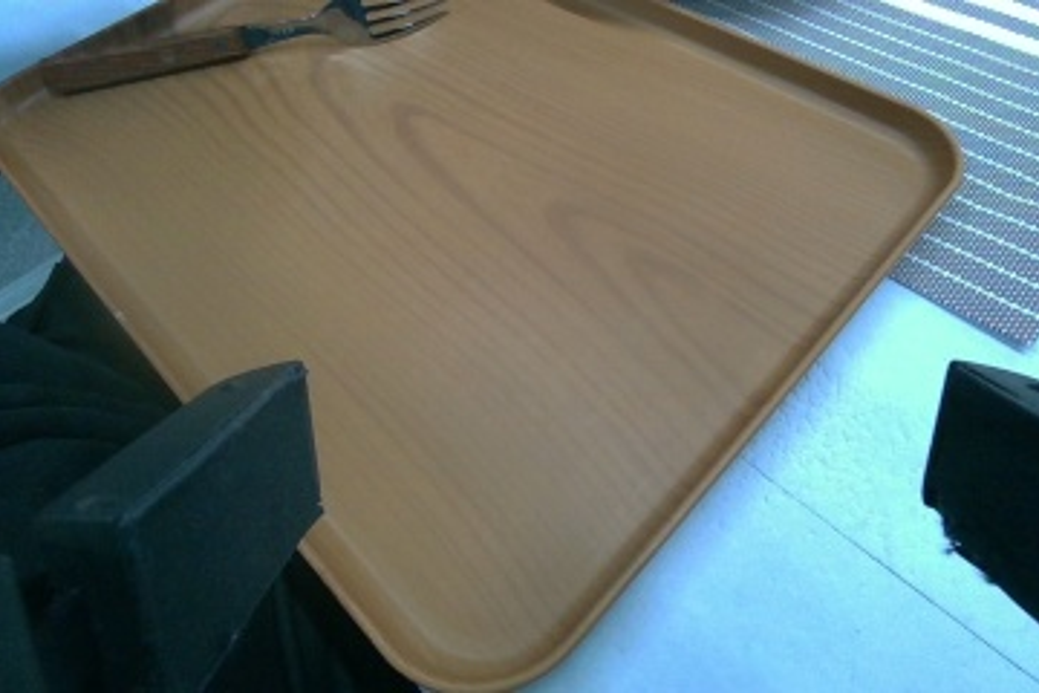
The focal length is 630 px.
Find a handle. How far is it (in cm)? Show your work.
Location: (76, 73)
Endpoints: (45, 79), (246, 43)
Span in pixels = sqrt((246 - 45)**2 + (79 - 43)**2) = 204 px
Real span ~ 10.2 cm
Distance = focal length * real span / span in pixels = 630 * 10.2 / 204 = 31.5 cm
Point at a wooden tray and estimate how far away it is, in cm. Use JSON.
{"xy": [555, 212], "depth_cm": 24.2}
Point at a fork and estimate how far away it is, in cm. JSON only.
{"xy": [220, 44], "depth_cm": 31.6}
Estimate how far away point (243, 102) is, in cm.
29.9
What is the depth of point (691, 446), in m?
0.19
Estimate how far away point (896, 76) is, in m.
0.27
